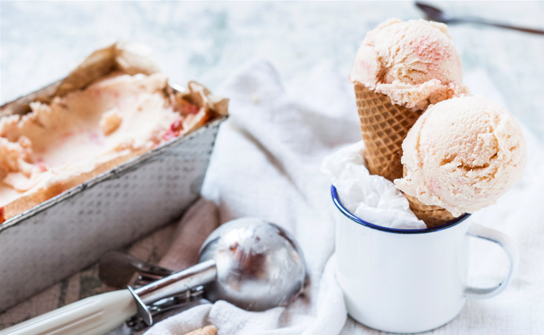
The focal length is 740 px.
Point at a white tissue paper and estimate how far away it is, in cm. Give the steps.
Pixel: (368, 190)
Endpoints: (329, 155), (420, 228)
Apparent size = √((420 - 329)² + (228 - 155)²) = 117 px
Actual size ≈ 6.7 cm
Depth = focal length × actual size / apparent size = 740 × 6.7 / 117 = 42.4 cm
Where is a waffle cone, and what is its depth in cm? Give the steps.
Pixel: (383, 130)
Endpoints: (376, 92), (391, 181)
Apparent size = √((391 - 376)² + (181 - 92)²) = 90 px
Actual size ≈ 5.0 cm
Depth = focal length × actual size / apparent size = 740 × 5.0 / 90 = 41.1 cm
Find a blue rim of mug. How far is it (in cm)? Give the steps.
Pixel: (391, 230)
Endpoints: (336, 206), (463, 220)
Apparent size = √((463 - 336)² + (220 - 206)²) = 128 px
Actual size ≈ 7.2 cm
Depth = focal length × actual size / apparent size = 740 × 7.2 / 128 = 41.6 cm
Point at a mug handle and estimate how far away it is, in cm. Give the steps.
Pixel: (507, 251)
Endpoints: (490, 297), (495, 230)
Apparent size = √((495 - 490)² + (297 - 230)²) = 67 px
Actual size ≈ 3.9 cm
Depth = focal length × actual size / apparent size = 740 × 3.9 / 67 = 43.1 cm
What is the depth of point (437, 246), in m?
0.41
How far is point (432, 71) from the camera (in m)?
0.40
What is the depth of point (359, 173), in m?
0.43
